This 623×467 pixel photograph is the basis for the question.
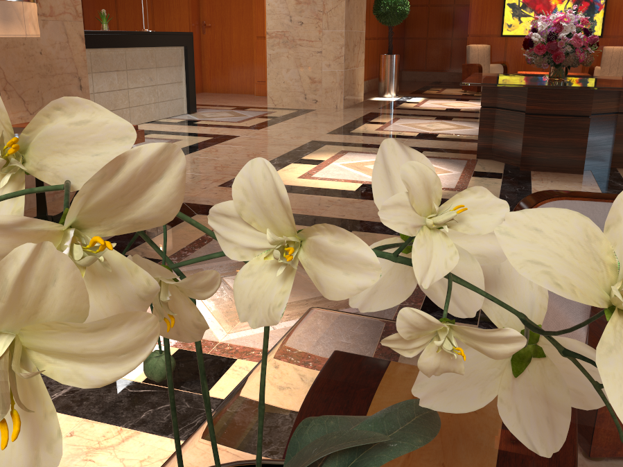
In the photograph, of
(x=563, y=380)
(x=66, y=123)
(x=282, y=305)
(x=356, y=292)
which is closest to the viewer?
(x=356, y=292)

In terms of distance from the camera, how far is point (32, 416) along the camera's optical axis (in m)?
0.28

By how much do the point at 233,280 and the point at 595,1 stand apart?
475 inches

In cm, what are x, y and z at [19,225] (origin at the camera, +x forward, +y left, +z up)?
(26, 12, 0)

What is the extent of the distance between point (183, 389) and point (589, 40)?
4930 mm

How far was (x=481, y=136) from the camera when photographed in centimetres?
574

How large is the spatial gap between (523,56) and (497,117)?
27.1 feet

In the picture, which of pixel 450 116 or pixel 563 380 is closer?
pixel 563 380

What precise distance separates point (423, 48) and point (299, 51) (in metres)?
6.95

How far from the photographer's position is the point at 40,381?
279 millimetres

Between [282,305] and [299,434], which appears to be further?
[299,434]

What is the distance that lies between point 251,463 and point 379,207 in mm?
374

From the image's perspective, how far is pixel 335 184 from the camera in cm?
478

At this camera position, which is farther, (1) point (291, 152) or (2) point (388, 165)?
(1) point (291, 152)

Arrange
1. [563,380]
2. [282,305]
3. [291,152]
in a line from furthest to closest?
[291,152] > [563,380] > [282,305]

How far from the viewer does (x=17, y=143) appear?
38 cm

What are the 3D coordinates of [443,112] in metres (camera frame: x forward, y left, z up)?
(9.33, -2.02, 1.86)

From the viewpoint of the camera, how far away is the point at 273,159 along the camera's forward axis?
5.75 meters

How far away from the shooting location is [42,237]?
274 millimetres

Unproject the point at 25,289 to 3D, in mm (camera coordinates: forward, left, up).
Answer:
(244, 112, -22)

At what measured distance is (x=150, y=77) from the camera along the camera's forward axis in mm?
7951

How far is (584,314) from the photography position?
174 centimetres

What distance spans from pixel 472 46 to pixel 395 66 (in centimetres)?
223
